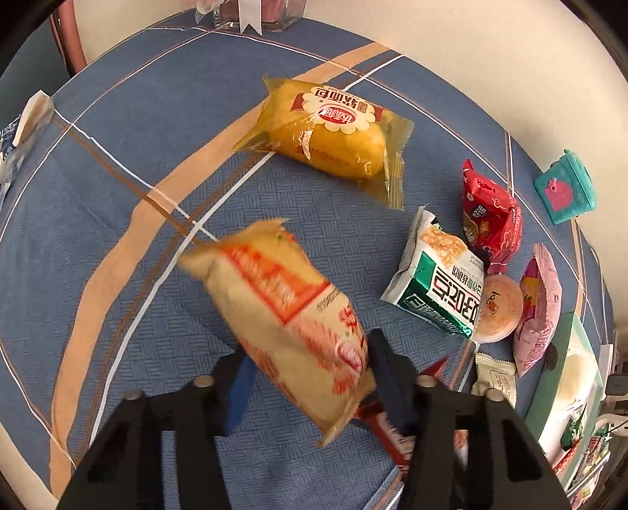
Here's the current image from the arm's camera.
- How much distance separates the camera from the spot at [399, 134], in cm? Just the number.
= 15.0
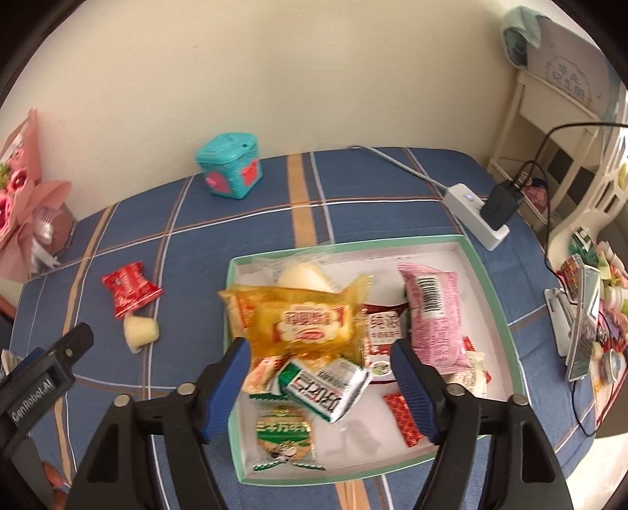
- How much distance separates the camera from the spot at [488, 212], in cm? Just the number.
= 27.1
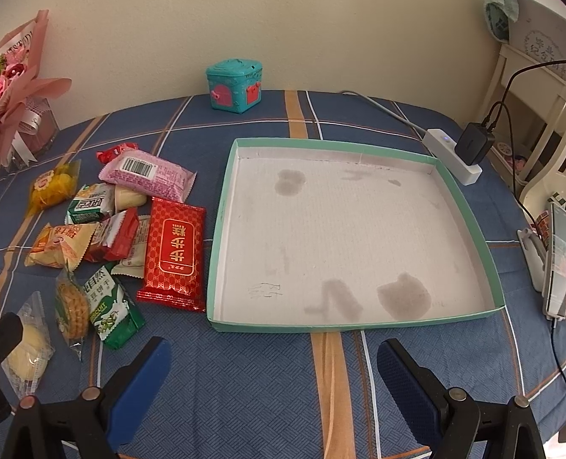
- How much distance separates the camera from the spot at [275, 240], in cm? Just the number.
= 25.1
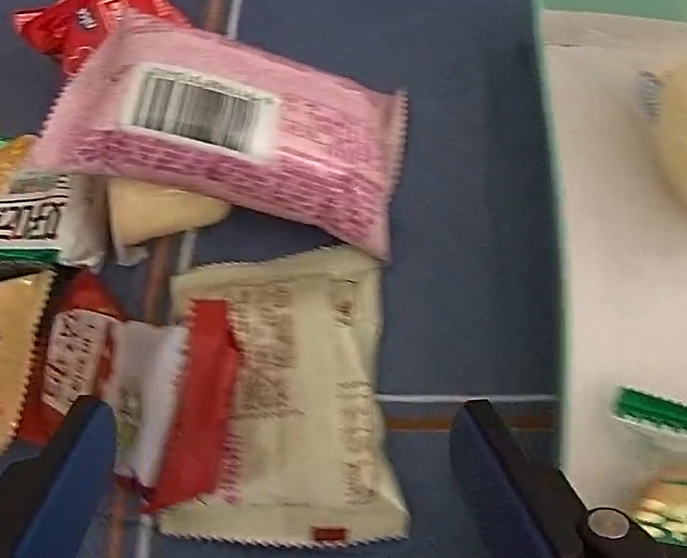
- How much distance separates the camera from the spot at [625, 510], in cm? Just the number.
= 13.9
